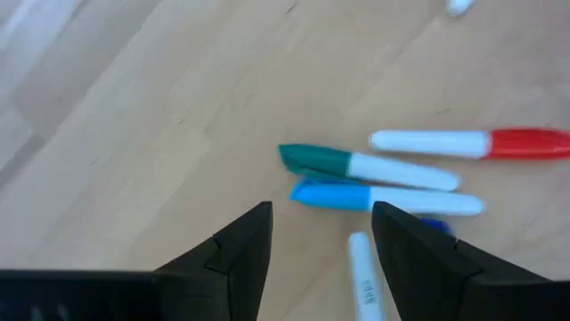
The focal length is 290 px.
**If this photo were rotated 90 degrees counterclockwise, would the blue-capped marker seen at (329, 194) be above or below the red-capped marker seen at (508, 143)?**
below

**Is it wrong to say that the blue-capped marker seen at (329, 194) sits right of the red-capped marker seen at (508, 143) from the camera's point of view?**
yes

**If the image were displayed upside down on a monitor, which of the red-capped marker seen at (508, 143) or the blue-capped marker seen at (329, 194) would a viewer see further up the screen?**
the blue-capped marker

